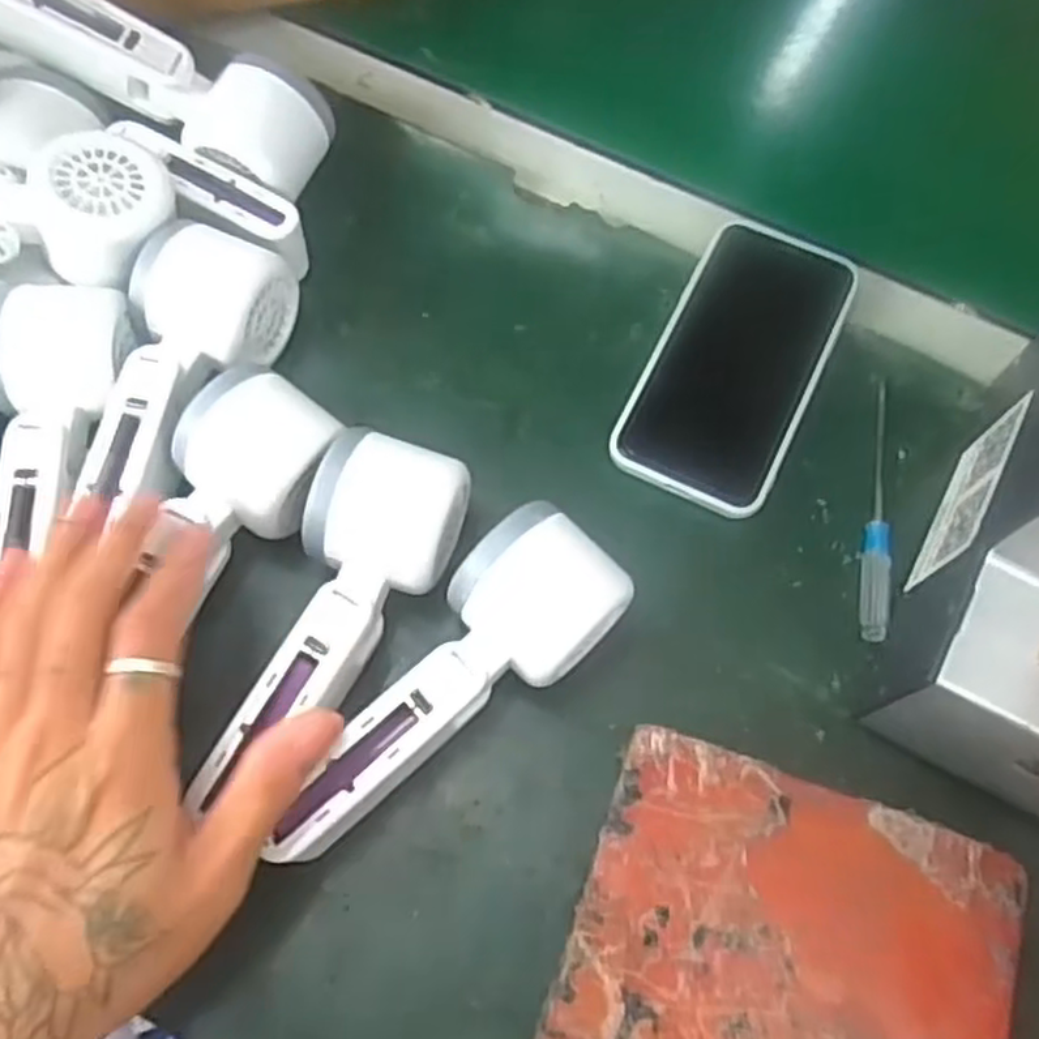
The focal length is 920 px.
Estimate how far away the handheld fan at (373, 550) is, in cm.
36.0
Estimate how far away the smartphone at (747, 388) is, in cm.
43.1
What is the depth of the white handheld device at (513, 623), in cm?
35.5
